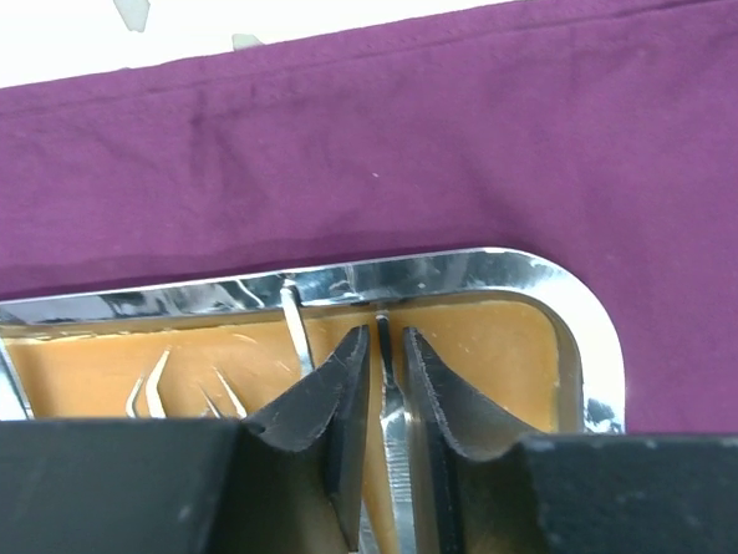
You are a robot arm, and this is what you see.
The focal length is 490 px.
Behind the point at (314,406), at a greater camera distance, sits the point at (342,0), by 0.051 m.
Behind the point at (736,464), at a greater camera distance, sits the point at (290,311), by 0.118 m.
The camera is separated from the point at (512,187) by 0.139 m.
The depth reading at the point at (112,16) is 0.146 m.
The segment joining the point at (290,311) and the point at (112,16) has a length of 0.101 m.
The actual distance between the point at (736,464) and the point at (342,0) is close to 0.142 m.
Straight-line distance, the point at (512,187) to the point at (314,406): 0.088 m.
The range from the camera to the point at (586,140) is 0.134 m.
